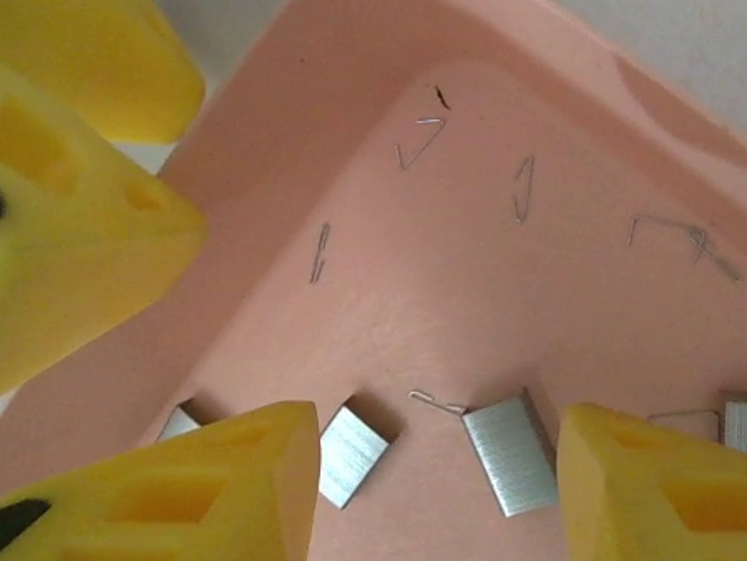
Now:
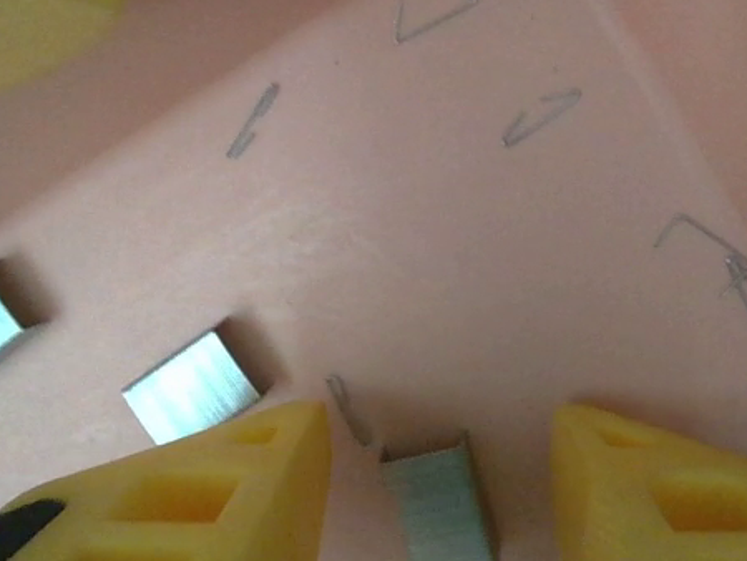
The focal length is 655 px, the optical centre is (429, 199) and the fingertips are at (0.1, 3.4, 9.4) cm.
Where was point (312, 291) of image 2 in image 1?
[400, 357]
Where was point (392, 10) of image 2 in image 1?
[391, 151]
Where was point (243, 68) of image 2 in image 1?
[303, 221]
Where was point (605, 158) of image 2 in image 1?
[569, 193]
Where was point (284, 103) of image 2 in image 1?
[337, 234]
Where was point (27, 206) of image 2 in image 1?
[198, 363]
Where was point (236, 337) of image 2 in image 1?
[362, 407]
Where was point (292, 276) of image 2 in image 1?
[384, 351]
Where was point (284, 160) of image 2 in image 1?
[351, 272]
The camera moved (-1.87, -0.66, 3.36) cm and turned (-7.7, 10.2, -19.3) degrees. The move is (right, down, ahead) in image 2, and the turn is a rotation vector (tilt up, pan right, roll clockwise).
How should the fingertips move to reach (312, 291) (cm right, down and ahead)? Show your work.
Match in image 1: (400, 357)
Lens distortion: small
Corrected for the turn = (400, 357) rotated by (7.7, -10.2, 19.3) degrees = (248, 233)
Shift in x = 248 − 312 = -64 px
Pixels from centre = 248 − 429 = -181 px
Depth = (focal length × move right − pixels from centre × move ahead) ÷ shift = (655 × (-1.87) − (-181) × 3.36) ÷ (-64) = (-1224.85 − (-608.16)) ÷ (-64) = -616.69 ÷ (-64) = 9.6 cm
Right of the camera = (x − centre x) × depth ÷ focal length = (312 − 429) × 9.6 ÷ 655 = -1.7 cm
Down from the camera = (y − centre y) × depth ÷ focal length = (291 − 199) × 9.6 ÷ 655 = 1.3 cm
From the fingertips = (right, down, depth) − fingertips = (-1.7, 1.3, 9.6) − (0.1, 3.4, 9.4) = (-1.8, -2.1, 0.2) cm
Between the fingers? maybe
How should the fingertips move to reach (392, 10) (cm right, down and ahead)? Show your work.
Match in image 1: (391, 151)
Lens distortion: small
Corrected for the turn = (391, 151) rotated by (7.7, -10.2, 19.3) degrees = (306, 30)
Shift in x = 306 − 392 = -86 px
Pixels from centre = 306 − 429 = -123 px
Depth = (focal length × move right − pixels from centre × move ahead) ÷ shift = (655 × (-1.87) − (-123) × 3.36) ÷ (-86) = (-1224.85 − (-413.28)) ÷ (-86) = -811.57 ÷ (-86) = 9.4 cm
Right of the camera = (x − centre x) × depth ÷ focal length = (392 − 429) × 9.4 ÷ 655 = -0.5 cm
Down from the camera = (y − centre y) × depth ÷ focal length = (10 − 199) × 9.4 ÷ 655 = -2.7 cm
From the fingertips = (right, down, depth) − fingertips = (-0.5, -2.7, 9.4) − (0.1, 3.4, 9.4) = (-0.6, -6.1, 0.0) cm
Between the fingers? no
